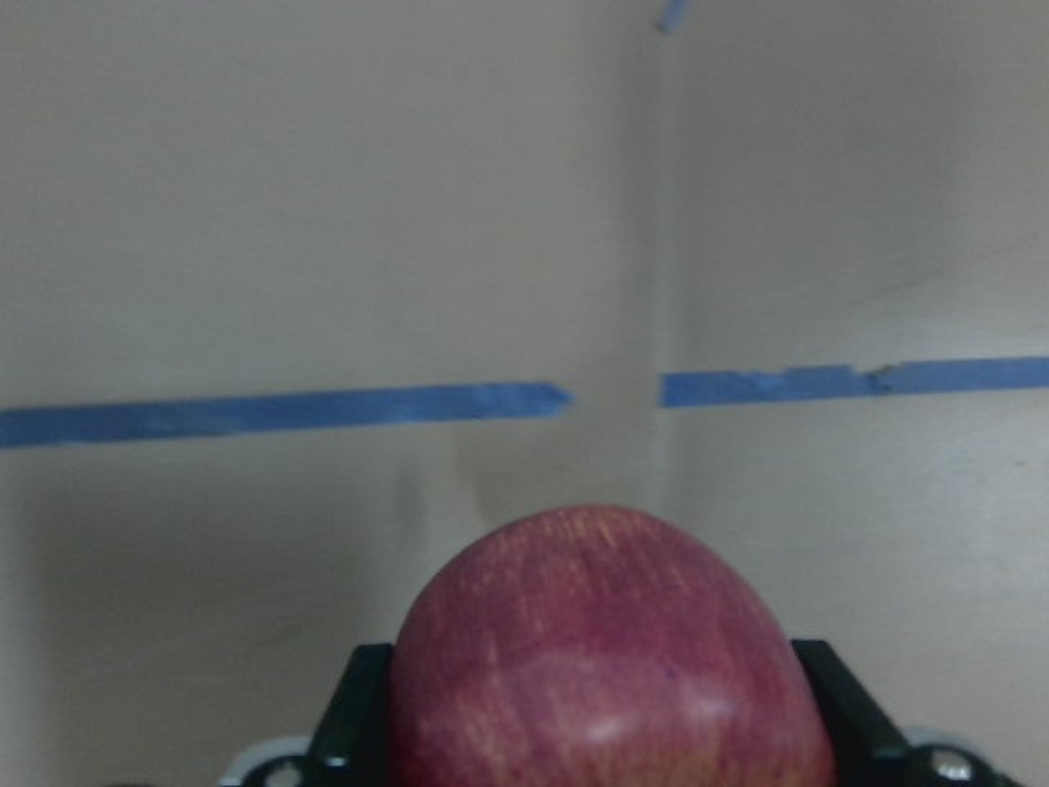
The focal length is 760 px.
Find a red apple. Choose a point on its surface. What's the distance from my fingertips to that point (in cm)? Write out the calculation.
Where the fingertips would meet: pixel (587, 669), depth ≈ 16.0 cm
Red apple: pixel (587, 648), depth ≈ 12.1 cm
Forward = object depth - fingertip depth = 12.1 - 16.0 = -3.9 cm
Right of the fingertips ≈ -0.3 cm
Down from the fingertips ≈ -1.7 cm
Straight-line distance = √(forward² + right² + down²) = √((-3.9)² + (-0.3)² + (-1.7)²) = 4.3 cm
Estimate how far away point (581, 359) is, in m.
0.21
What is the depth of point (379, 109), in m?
0.19
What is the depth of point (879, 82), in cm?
21.4
